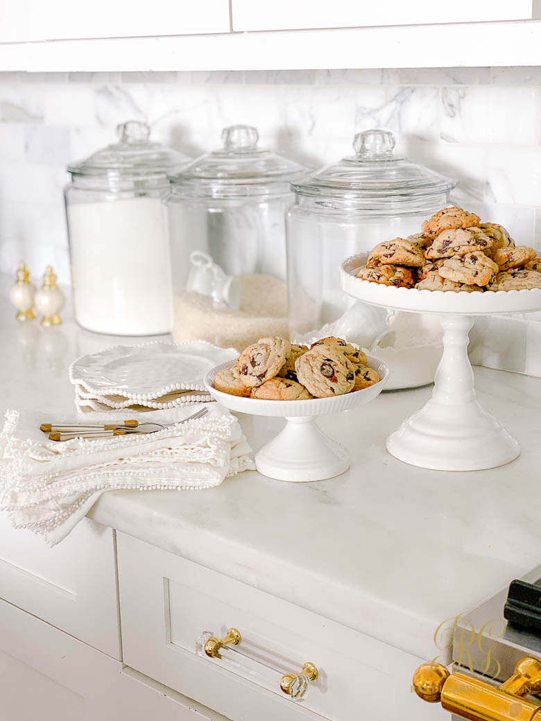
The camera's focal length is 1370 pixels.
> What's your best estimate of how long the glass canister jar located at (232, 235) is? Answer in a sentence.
End to end, the glass canister jar located at (232, 235) spans about 31 centimetres.
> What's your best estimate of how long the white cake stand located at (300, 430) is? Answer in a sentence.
End to end, the white cake stand located at (300, 430) spans about 18 centimetres.
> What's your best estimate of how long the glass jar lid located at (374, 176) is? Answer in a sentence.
End to end, the glass jar lid located at (374, 176) spans about 20 centimetres.
